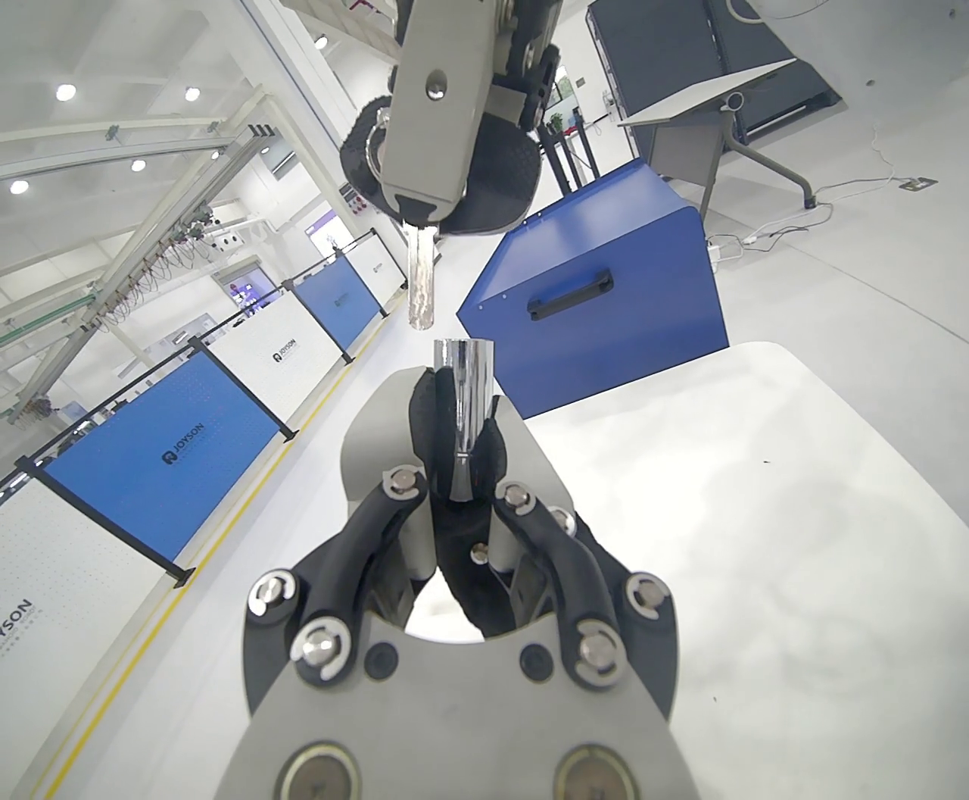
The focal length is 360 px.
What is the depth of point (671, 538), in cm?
38.1
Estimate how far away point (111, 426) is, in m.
2.500
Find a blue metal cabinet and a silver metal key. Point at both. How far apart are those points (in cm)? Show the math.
Blue metal cabinet: pixel (598, 296), depth ≈ 59.5 cm
Silver metal key: pixel (422, 280), depth ≈ 10.7 cm
Offset in the image plane ≈ 27.6 cm
Depth offset = 59.5 - 10.7 = 48.8 cm
Total distance = sqrt(offset in the image plane^2 + depth offset^2) = sqrt(27.6^2 + 48.8^2) = 56.1 cm
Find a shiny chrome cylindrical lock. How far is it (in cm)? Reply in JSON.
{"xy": [463, 410], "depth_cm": 11.0}
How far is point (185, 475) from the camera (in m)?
2.823
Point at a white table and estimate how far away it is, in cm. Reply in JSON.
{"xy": [757, 492], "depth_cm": 36.6}
